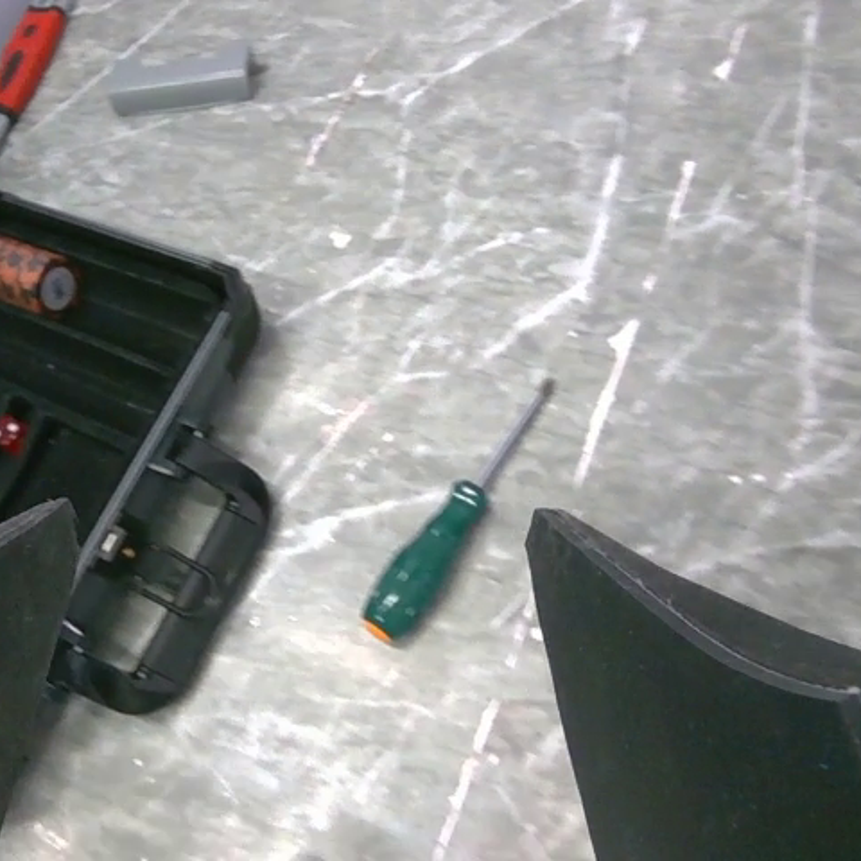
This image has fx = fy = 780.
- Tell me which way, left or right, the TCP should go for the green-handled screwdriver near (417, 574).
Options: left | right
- right
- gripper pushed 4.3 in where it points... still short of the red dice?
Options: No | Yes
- Yes
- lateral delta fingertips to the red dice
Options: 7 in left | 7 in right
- 7 in left
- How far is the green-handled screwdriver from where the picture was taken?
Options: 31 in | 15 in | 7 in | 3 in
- 15 in
